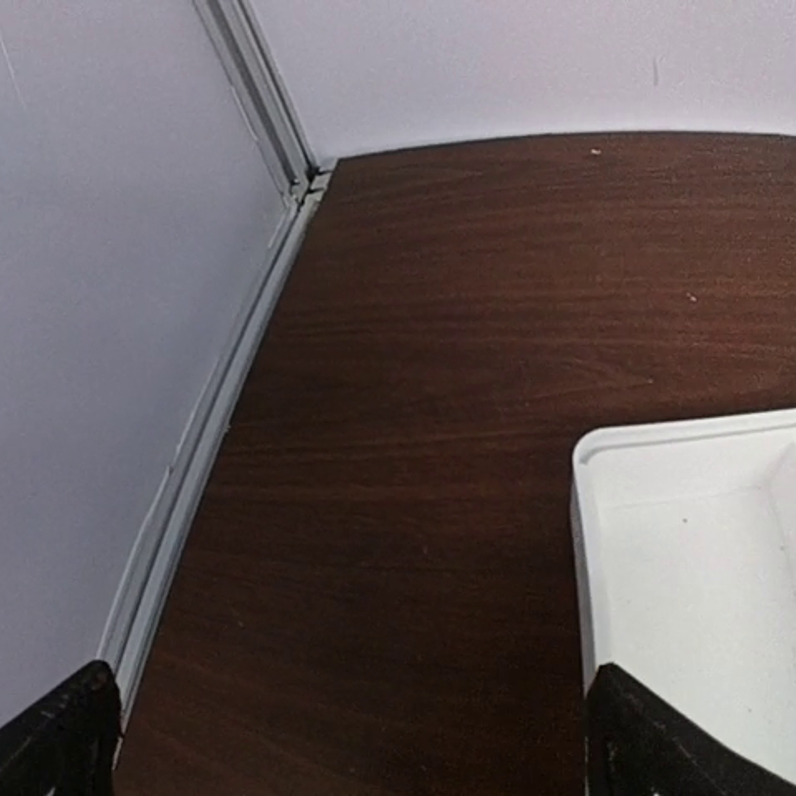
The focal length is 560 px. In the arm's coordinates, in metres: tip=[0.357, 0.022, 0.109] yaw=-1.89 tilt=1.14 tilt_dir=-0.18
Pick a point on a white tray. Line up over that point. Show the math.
White tray: pixel (710, 526)
Going straight down, the gripper lands at: (432, 747)
Offset right in the picture ~ 0.111 m
Offset up in the picture ~ 0.062 m
Picture right, in the arm's axes = (cos(yaw), sin(yaw)) = (cos(-1.89), sin(-1.89)) = (-0.314, -0.949)
Picture up, in the arm's axes = (-sin(yaw), cos(yaw)) = (0.949, -0.314)
Move = offset right * picture right + offset up * picture up = 0.111 * (-0.314, -0.949) + 0.062 * (0.949, -0.314) = (0.024, -0.125) m
Goal = tip + move = (0.357, 0.022) + (0.024, -0.125) = (0.381, -0.103) m
Distance to move = sqrt(0.024**2 + (-0.125)**2) = 0.127 m
Lined up before moving (within 0.02 m)? 0.127 >= 0.02, so no
